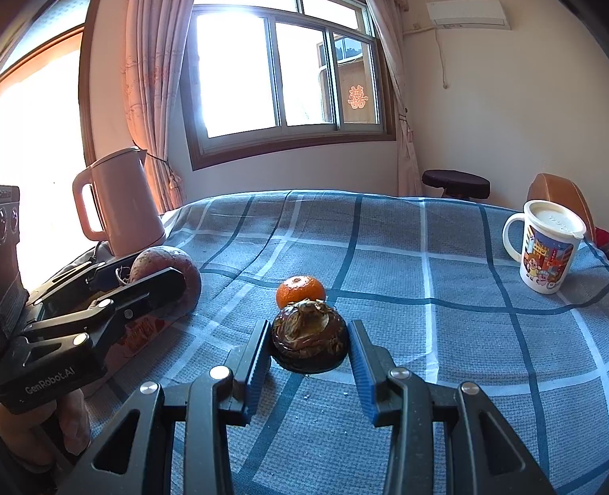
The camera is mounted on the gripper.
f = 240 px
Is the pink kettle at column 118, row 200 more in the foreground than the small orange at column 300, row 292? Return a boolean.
False
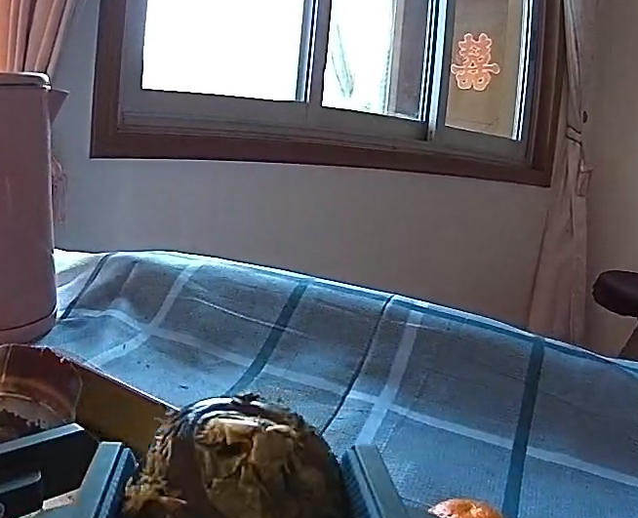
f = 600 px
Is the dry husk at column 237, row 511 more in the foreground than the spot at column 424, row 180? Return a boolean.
True
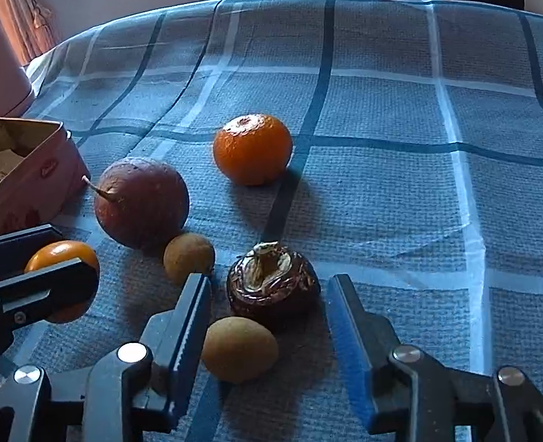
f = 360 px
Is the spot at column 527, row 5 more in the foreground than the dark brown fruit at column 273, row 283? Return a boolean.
False
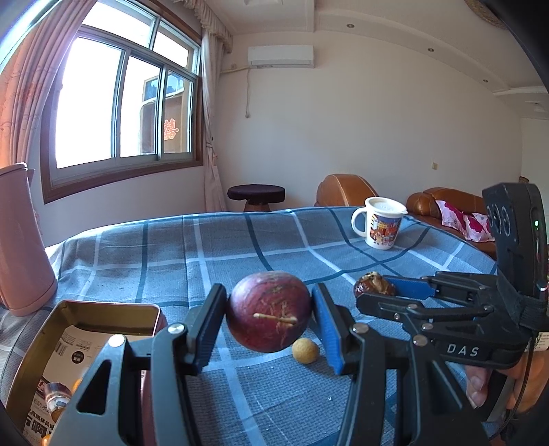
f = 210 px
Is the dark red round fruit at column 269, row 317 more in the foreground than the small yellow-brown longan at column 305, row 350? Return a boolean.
True
